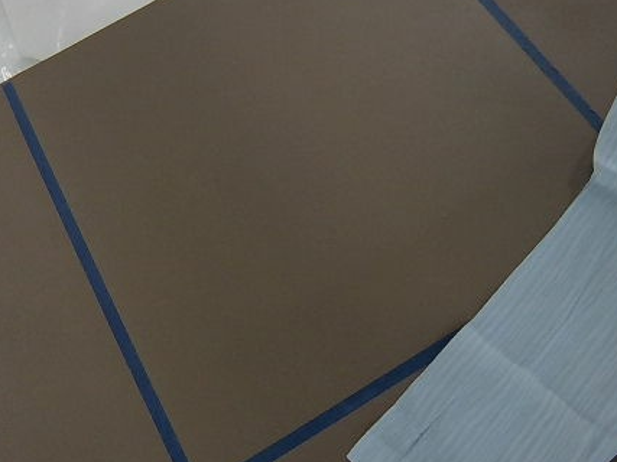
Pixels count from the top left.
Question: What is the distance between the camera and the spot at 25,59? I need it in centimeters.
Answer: around 73.2 centimeters

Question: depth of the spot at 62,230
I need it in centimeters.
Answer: around 54.5 centimeters

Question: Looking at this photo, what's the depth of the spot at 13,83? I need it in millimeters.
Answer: around 599 millimeters

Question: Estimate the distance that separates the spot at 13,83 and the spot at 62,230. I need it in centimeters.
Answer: around 15.9 centimeters

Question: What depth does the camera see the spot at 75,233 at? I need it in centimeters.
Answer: around 54.3 centimeters

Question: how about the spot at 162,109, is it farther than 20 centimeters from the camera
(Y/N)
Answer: Y

